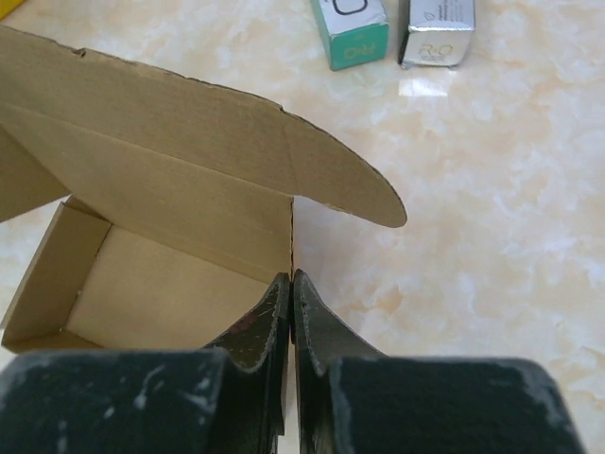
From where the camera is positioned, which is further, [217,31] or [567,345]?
[217,31]

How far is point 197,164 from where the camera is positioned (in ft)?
0.481

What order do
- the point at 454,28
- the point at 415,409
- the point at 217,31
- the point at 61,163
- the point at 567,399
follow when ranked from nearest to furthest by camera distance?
the point at 415,409
the point at 61,163
the point at 567,399
the point at 454,28
the point at 217,31

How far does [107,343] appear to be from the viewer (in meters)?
0.270

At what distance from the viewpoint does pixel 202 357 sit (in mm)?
34

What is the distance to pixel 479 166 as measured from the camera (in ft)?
0.916

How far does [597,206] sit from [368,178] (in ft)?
0.778

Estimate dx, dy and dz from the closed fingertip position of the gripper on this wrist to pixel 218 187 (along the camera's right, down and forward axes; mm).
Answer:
(-32, -38, 10)

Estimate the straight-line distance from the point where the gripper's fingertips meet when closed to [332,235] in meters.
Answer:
0.133

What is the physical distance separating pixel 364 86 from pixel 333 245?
0.139 metres

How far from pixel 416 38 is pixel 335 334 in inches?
10.53

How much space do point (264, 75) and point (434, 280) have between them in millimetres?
224

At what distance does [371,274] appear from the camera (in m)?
0.267

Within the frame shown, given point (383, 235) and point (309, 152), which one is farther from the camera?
point (383, 235)

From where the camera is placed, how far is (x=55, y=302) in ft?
0.853

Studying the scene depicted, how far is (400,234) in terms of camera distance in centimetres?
27.2

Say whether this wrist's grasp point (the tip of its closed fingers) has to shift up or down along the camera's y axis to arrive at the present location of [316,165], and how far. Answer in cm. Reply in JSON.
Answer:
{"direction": "up", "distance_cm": 4.1}

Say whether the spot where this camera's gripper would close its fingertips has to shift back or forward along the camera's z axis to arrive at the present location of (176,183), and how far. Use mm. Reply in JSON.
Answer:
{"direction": "forward", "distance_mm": 21}

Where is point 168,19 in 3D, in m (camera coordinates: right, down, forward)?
(-0.130, -0.205, 0.358)

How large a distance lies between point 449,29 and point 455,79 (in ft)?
0.145

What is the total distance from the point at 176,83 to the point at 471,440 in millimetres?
110

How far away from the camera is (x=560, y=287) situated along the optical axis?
0.817ft

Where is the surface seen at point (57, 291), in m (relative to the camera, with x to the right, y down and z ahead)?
(-0.173, 0.044, 0.259)

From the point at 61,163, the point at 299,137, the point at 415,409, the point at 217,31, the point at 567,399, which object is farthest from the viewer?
the point at 217,31

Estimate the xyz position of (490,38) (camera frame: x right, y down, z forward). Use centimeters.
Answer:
(15.8, -16.1, 30.8)

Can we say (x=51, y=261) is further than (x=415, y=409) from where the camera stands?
Yes

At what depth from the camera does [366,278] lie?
0.875 feet
